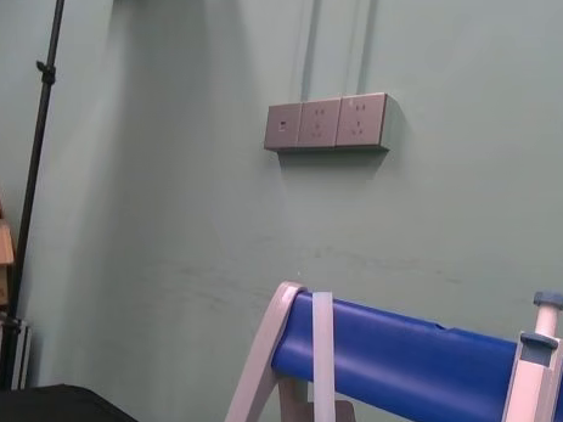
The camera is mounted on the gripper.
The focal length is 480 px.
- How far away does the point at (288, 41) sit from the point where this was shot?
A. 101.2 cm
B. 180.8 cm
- A
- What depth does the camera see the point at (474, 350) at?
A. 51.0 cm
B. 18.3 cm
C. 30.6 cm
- C
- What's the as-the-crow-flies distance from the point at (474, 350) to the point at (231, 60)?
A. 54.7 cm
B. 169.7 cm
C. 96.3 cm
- C
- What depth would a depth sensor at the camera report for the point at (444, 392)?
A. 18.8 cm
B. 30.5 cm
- B
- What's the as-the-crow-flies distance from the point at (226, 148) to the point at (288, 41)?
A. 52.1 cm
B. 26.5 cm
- B
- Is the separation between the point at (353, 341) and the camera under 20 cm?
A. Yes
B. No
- B
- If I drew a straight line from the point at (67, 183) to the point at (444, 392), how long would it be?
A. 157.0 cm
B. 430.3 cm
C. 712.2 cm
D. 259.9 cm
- A
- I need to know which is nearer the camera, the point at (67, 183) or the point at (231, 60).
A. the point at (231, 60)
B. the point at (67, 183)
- A
